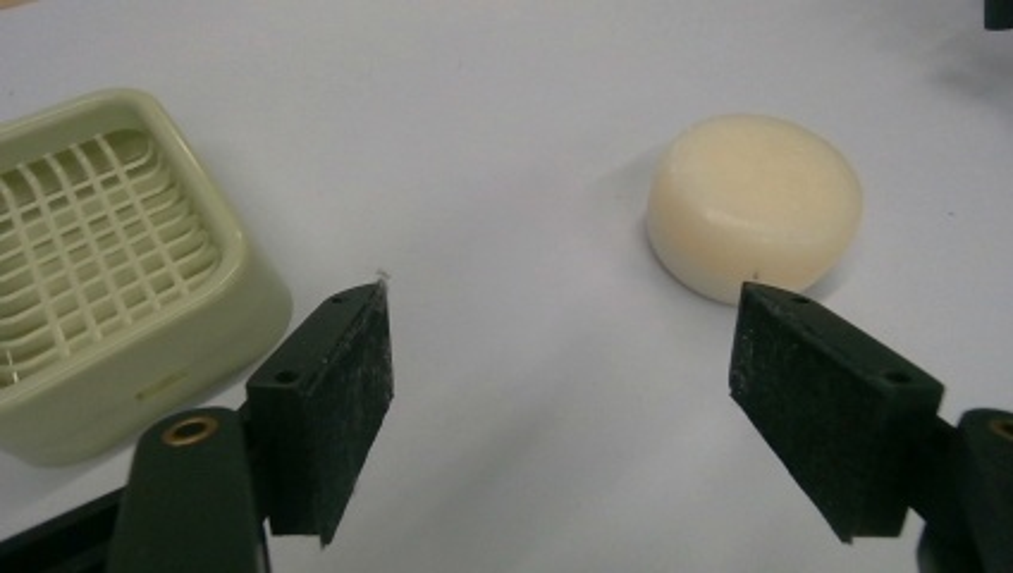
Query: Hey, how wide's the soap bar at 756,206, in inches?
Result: Approx. 2.5 in.
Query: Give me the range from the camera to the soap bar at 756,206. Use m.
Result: Approx. 0.160 m.
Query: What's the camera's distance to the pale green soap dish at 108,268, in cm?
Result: Approx. 17.0 cm.
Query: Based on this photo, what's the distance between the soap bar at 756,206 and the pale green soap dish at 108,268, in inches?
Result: Approx. 8.2 in.
